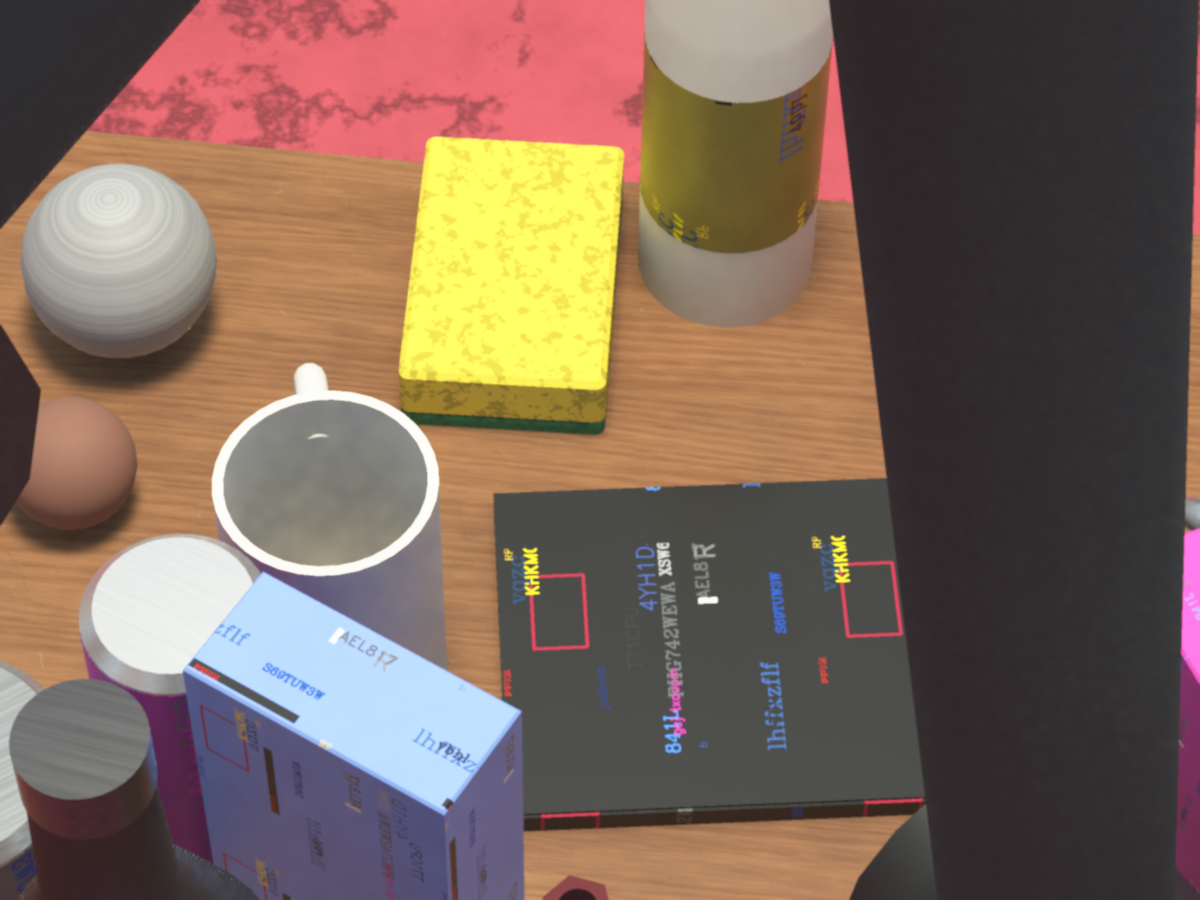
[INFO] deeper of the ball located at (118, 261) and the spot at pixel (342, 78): the spot at pixel (342, 78)
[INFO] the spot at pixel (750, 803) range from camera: 1.08 m
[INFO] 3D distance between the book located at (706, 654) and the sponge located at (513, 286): 0.15 m
